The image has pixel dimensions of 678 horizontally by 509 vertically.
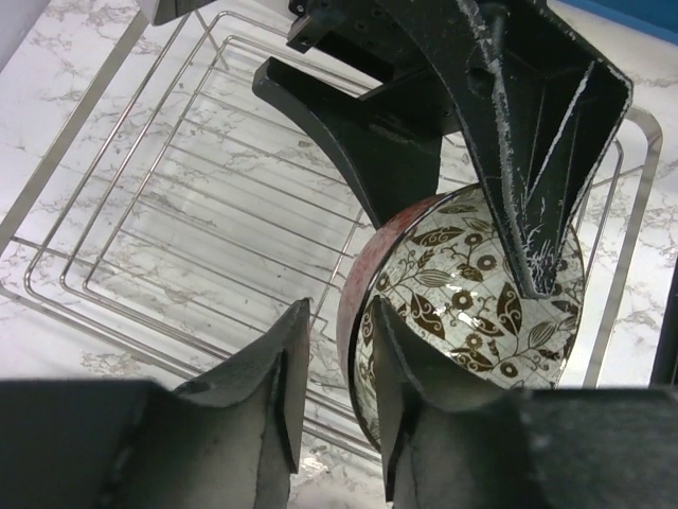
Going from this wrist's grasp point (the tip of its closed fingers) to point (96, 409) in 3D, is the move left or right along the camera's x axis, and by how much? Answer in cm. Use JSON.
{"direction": "left", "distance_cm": 1.8}

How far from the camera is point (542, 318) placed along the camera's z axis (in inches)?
6.82

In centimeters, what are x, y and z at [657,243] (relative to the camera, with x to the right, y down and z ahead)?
(31.0, -1.2, 40.8)

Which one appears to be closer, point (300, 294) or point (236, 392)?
point (236, 392)

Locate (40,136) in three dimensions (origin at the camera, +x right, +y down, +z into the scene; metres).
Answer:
(-0.302, -0.118, 0.407)

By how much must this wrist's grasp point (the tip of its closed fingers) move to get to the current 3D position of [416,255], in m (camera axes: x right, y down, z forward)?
(0.032, -0.019, 0.026)

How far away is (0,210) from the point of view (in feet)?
1.272

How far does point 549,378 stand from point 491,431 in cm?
15.9

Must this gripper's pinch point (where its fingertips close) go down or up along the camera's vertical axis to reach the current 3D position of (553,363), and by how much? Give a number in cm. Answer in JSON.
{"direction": "down", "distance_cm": 2.6}

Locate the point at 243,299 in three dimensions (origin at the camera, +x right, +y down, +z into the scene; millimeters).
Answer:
(-93, 40, 379)

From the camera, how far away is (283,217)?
39.8cm

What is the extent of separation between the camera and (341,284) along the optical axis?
0.386 meters

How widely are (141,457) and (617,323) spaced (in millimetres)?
451

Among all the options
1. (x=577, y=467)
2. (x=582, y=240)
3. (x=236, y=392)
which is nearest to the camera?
(x=577, y=467)

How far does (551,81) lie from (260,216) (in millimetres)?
299

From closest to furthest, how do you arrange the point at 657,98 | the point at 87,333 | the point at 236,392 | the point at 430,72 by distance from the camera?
1. the point at 236,392
2. the point at 430,72
3. the point at 87,333
4. the point at 657,98

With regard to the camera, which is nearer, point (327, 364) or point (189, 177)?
point (327, 364)

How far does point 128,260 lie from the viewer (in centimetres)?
38.3

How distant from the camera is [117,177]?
39.8 centimetres

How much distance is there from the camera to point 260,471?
0.211ft

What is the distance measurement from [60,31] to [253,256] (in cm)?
32.3

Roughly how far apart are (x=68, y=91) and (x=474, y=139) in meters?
0.453

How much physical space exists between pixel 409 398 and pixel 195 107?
0.428 meters

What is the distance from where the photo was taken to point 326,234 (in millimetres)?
396

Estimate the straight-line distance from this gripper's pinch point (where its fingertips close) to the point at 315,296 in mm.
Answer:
236

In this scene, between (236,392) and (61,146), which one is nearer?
(236,392)

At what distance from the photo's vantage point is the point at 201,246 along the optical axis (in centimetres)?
38.9
